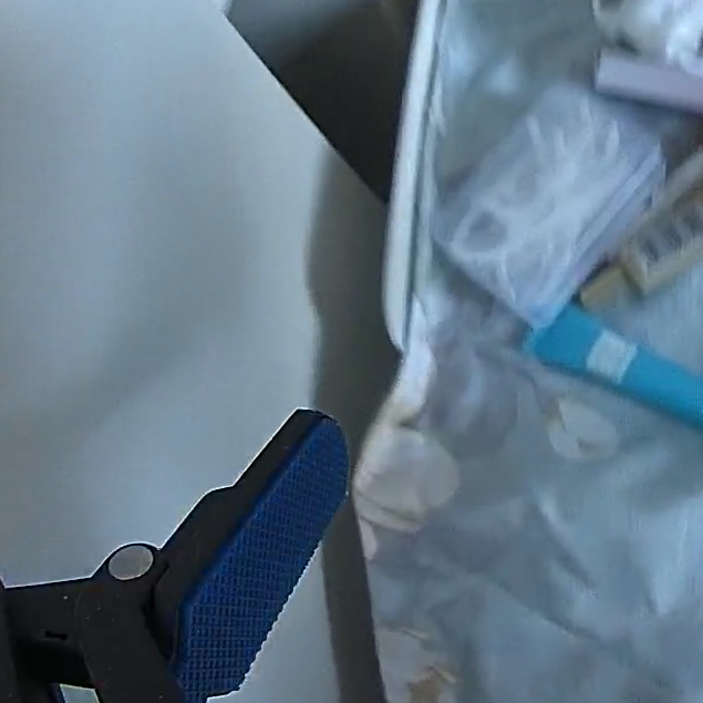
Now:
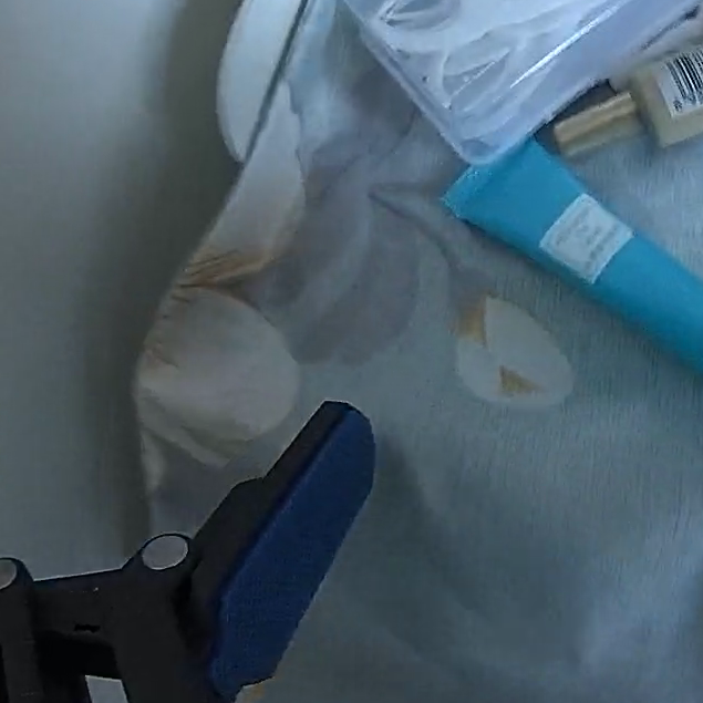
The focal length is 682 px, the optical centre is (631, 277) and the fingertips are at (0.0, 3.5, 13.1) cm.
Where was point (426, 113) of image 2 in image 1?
[501, 299]
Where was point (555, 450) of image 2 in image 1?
[617, 480]
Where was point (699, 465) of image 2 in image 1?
[702, 474]
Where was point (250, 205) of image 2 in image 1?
[411, 375]
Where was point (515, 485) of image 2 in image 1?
[599, 505]
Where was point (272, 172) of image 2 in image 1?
[418, 352]
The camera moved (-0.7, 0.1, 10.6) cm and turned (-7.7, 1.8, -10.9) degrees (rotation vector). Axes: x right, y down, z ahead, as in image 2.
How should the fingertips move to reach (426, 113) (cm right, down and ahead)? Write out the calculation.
In image 1: (501, 299)
Lens distortion: too large to triangulate
Depth by eye ≈ 15.5 cm
Right of the camera ≈ -4.9 cm
Down from the camera ≈ -3.9 cm
Offset = (right, down, depth) - fingertips = (-4.9, -3.9, 15.5) - (0.0, 3.5, 13.1) = (-4.9, -7.4, 2.4) cm
Is that point where the fingertips would close? no
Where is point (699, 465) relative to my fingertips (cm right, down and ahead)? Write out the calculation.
In image 1: (702, 474)
Lens distortion: small
Corrected for the turn = (702, 474) rotated by (7.7, -1.8, 10.9) degrees = (650, 386)
Shift in y = 386 - 465 = -79 px
Pixels from centre = 386 - 277 = 109 px
Depth = (focal length × move down - pixels from centre × move ahead) / shift = (682 × 0.1 - 109 × 10.6) / (-79) = (68.2 - 1155.4) / (-79) = -1087.2 / (-79) = 13.8 cm
Right of the camera = (x - centre x) × depth / focal length = (699 - 631) × 13.8 / 682 = 1.4 cm
Down from the camera = (y - centre y) × depth / focal length = (465 - 277) × 13.8 / 682 = 3.8 cm
Offset = (right, down, depth) - fingertips = (1.4, 3.8, 13.8) - (0.0, 3.5, 13.1) = (1.4, 0.3, 0.7) cm
Is that point where the fingertips would close? maybe
